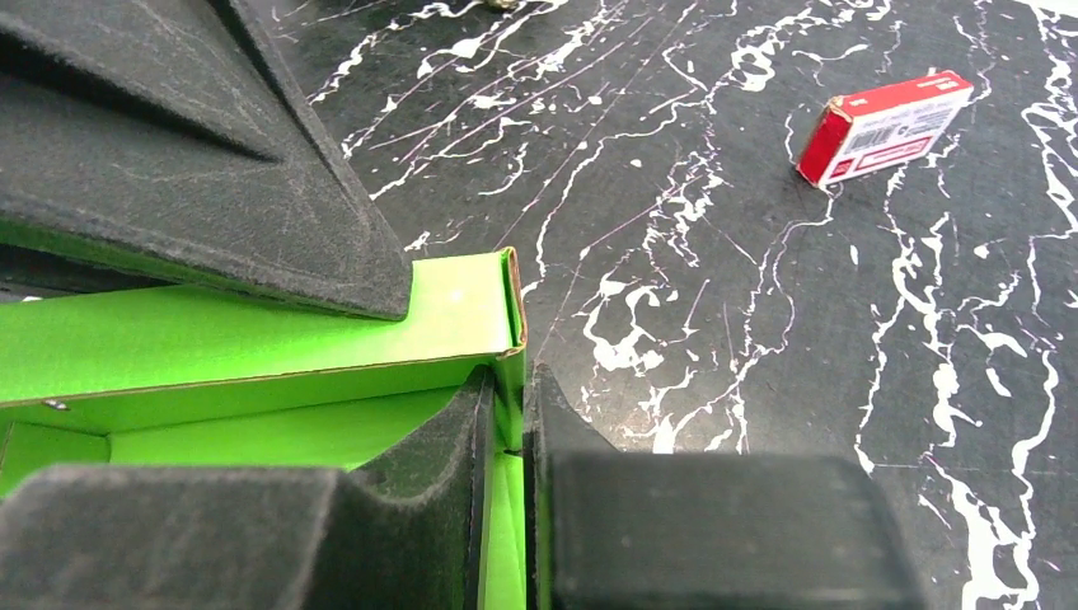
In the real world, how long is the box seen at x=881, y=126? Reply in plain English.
77 mm end to end.

